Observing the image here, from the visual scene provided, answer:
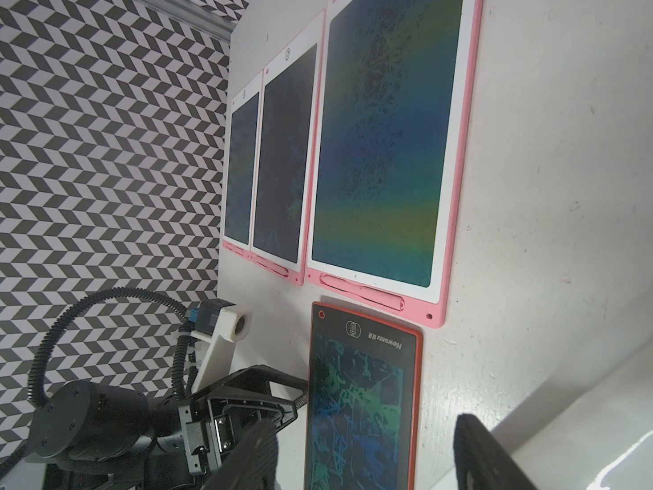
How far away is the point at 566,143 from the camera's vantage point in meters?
0.14

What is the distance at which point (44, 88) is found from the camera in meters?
0.56

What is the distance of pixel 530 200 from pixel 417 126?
0.303 feet

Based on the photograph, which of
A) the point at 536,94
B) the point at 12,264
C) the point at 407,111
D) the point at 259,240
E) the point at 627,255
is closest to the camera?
the point at 627,255

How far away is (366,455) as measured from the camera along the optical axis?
0.23 m

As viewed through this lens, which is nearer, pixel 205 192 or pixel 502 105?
pixel 502 105

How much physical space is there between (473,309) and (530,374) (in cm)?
4.0

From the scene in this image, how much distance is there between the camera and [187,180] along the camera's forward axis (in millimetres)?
700

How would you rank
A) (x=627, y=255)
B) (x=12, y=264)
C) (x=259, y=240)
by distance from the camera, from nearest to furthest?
(x=627, y=255) → (x=259, y=240) → (x=12, y=264)

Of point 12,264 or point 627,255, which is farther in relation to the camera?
point 12,264

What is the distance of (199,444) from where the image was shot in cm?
8.7

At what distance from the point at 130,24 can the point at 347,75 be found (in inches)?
22.58

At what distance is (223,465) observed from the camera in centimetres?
6.7

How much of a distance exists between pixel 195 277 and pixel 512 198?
28.14 inches

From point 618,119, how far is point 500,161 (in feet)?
0.16

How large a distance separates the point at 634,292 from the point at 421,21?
0.20 meters

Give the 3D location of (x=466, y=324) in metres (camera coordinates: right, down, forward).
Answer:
(0.083, 0.044, 0.174)

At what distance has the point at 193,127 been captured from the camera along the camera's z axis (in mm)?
694

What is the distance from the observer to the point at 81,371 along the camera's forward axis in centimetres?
63.5

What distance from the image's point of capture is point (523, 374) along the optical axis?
0.481ft

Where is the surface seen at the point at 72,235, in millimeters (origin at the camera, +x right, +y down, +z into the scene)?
(-497, -16, 599)

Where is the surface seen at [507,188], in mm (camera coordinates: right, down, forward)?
(98, -28, 161)

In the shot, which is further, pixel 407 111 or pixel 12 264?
pixel 12 264
